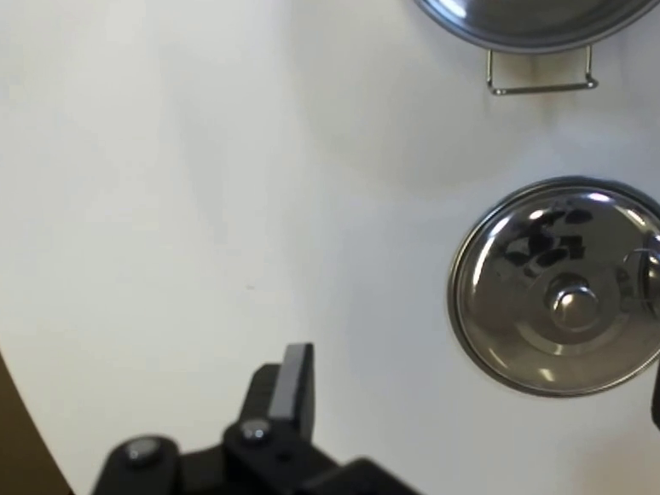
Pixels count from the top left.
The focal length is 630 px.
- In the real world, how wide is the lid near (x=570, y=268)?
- Something like 3.6 inches.
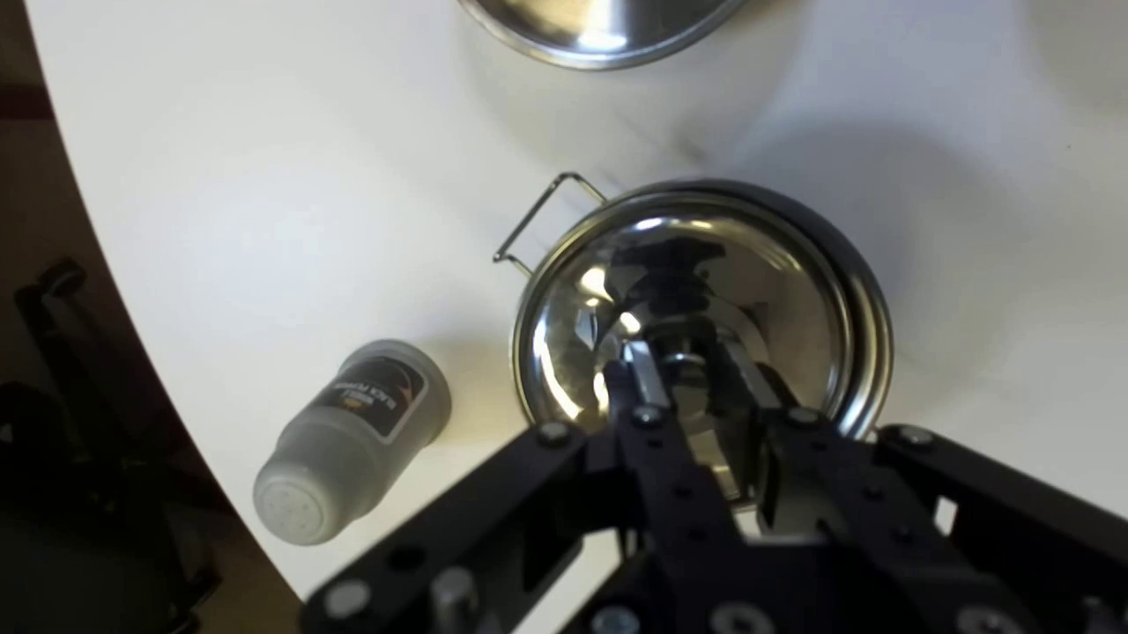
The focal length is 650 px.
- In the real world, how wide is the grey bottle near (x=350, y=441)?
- Something like 1.4 inches.
